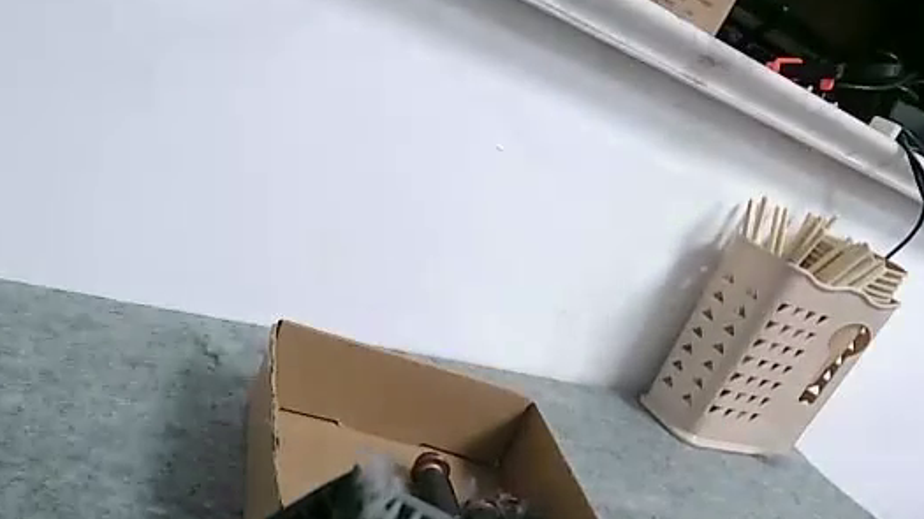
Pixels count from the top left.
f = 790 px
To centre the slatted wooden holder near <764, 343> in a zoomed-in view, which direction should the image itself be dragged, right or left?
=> Left.
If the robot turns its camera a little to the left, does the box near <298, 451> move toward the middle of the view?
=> Yes.
